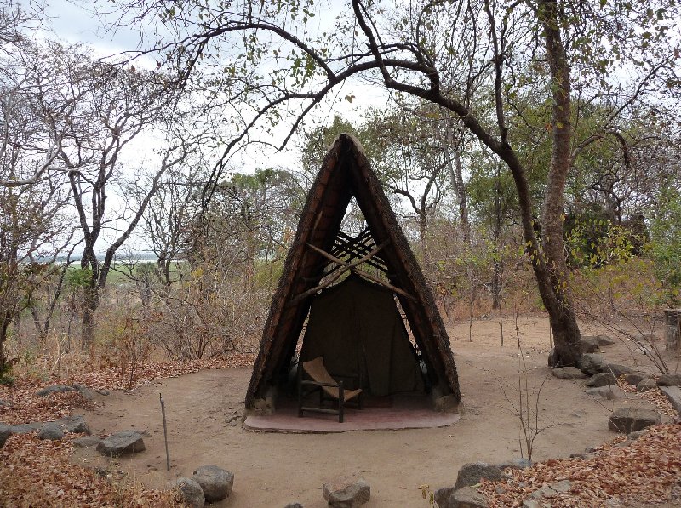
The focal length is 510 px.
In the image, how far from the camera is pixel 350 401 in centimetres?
718

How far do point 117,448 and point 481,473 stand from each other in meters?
3.74

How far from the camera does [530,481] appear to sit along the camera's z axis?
3.70 meters

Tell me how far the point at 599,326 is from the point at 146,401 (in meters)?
10.7

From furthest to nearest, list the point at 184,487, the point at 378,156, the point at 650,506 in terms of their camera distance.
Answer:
1. the point at 378,156
2. the point at 184,487
3. the point at 650,506

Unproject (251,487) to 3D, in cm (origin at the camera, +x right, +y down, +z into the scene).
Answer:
(-83, 218, 480)

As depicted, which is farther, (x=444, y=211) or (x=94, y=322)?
(x=444, y=211)

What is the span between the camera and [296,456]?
549 centimetres

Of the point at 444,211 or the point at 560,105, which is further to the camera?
the point at 444,211

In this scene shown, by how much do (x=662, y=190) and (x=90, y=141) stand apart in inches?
584

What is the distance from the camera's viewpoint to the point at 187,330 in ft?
35.1

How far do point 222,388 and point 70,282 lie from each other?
24.5 ft

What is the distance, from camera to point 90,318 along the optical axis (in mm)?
14477

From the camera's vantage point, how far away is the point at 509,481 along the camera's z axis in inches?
148

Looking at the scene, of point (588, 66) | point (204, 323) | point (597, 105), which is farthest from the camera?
point (597, 105)

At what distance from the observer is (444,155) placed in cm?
1731

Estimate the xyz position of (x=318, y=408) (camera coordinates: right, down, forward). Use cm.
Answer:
(-28, 200, 664)

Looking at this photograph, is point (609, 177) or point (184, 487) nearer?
point (184, 487)

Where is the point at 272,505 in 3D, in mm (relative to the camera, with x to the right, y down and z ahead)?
(-587, 2180, 4461)

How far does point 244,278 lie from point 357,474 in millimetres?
6985

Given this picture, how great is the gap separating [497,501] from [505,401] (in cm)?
408

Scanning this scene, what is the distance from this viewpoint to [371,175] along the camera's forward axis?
6.24 m

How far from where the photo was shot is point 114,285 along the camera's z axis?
16000 millimetres
